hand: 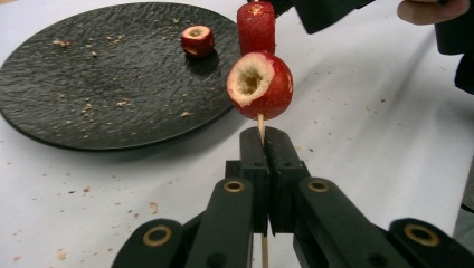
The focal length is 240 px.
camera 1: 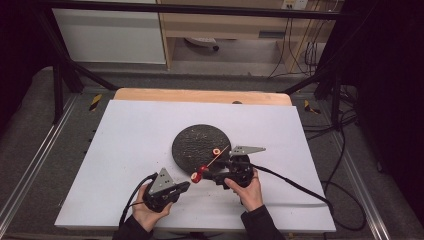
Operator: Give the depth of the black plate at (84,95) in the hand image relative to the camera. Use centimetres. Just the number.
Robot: 19.1
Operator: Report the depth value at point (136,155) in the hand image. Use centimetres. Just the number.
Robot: 17.2
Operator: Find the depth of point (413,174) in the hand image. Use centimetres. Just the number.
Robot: 17.1
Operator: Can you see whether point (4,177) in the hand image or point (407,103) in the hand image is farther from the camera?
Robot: point (407,103) in the hand image
